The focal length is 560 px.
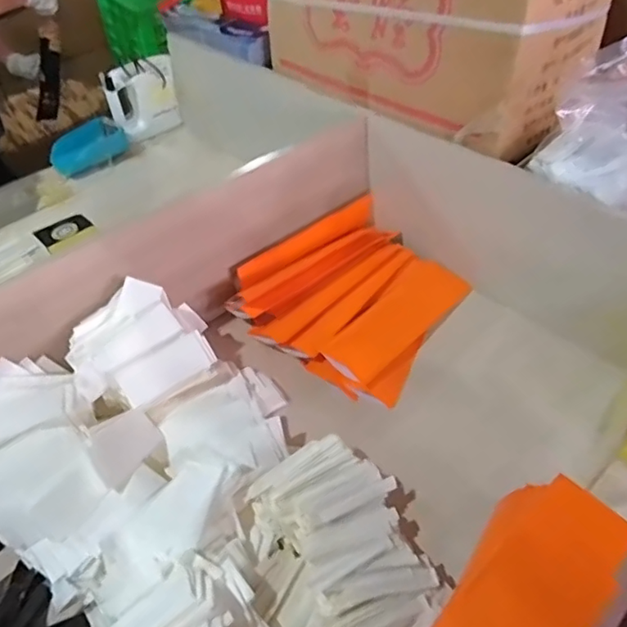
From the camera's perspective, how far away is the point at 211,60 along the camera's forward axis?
1.06m

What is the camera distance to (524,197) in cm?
74.8

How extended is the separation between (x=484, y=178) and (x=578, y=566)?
1.612 ft

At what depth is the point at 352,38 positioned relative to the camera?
31.63 inches

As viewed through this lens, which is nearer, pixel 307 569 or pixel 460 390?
pixel 307 569

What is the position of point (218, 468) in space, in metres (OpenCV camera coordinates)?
(-0.097, 0.159, 0.573)

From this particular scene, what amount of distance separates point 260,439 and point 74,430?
0.648ft

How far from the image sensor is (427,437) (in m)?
0.69

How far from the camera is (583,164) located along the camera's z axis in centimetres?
67.6

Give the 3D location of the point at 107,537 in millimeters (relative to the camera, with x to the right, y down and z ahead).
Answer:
(-192, 209, 524)

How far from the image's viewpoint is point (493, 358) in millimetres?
752

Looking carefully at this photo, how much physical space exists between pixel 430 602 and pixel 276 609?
0.461 ft

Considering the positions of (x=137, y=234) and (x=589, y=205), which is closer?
(x=589, y=205)

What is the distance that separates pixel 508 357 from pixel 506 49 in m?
0.38

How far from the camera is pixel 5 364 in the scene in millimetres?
617

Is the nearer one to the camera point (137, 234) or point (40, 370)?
point (40, 370)

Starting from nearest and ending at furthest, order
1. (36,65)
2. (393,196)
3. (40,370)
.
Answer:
(40,370), (393,196), (36,65)

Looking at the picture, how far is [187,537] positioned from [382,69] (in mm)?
661

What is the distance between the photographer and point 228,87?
107.0 cm

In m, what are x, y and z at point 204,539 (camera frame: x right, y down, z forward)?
(-0.103, 0.213, 0.531)

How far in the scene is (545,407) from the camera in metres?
0.70

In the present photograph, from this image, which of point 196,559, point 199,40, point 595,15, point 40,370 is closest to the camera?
point 196,559

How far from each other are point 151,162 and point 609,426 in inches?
37.31
